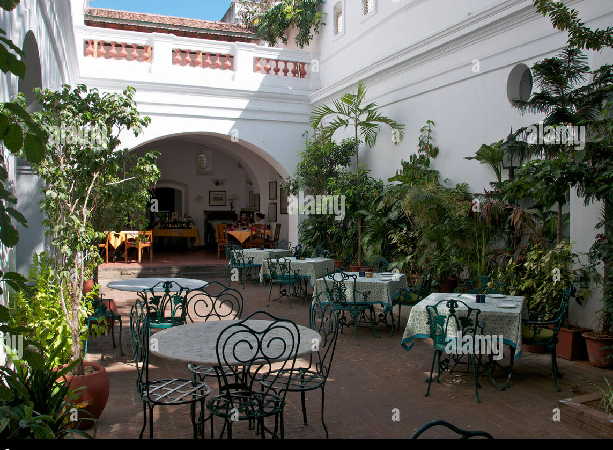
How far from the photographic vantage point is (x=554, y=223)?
674cm

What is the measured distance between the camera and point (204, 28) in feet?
53.7

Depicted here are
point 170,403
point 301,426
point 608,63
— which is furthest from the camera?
point 608,63

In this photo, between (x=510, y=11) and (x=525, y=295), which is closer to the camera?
(x=525, y=295)

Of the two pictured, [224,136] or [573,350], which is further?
[224,136]

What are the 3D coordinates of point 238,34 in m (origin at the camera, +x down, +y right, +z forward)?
(-6.20, -2.19, 16.81)

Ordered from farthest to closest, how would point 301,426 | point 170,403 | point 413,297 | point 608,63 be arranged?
point 413,297 → point 608,63 → point 301,426 → point 170,403

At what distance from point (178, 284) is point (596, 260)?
4.85 metres

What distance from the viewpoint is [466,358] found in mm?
6138

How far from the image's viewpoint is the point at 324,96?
514 inches

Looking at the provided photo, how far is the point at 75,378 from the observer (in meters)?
3.87

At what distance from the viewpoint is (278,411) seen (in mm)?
3271

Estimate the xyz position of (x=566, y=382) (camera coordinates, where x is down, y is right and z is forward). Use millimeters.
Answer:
(1605, 2657, 5183)

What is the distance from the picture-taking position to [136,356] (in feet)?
12.4

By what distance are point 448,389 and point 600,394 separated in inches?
51.5

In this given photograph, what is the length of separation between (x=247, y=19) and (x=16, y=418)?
1805cm

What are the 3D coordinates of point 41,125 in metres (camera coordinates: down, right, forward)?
(-0.80, -2.13, 4.17)

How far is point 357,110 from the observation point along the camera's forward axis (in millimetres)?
11207

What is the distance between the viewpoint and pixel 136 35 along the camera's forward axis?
1203cm

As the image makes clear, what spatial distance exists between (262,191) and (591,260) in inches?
489

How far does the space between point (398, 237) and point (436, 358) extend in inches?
129

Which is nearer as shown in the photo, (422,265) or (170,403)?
(170,403)

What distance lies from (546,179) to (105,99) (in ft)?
14.3
